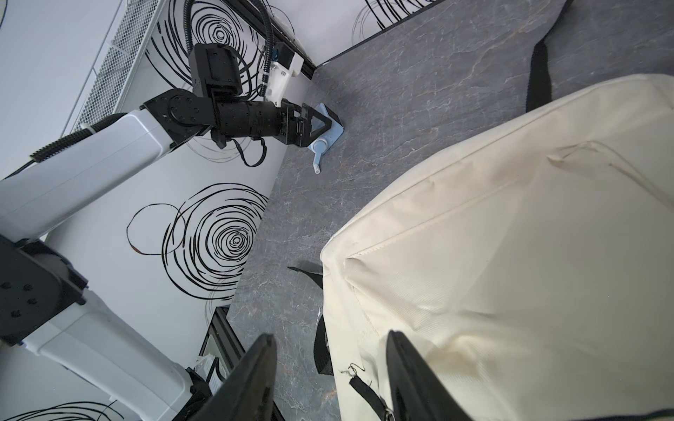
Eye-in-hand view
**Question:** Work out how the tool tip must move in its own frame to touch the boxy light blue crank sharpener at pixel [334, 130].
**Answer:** 4 mm right, 7 mm up, 445 mm forward

